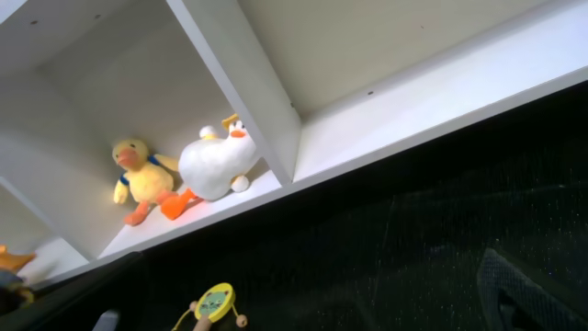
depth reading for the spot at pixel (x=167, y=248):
54 cm
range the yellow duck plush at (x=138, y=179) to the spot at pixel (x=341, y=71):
36 cm
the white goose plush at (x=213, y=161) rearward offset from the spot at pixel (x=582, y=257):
14 cm
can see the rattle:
yes
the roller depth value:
not found
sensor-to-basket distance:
not in the image
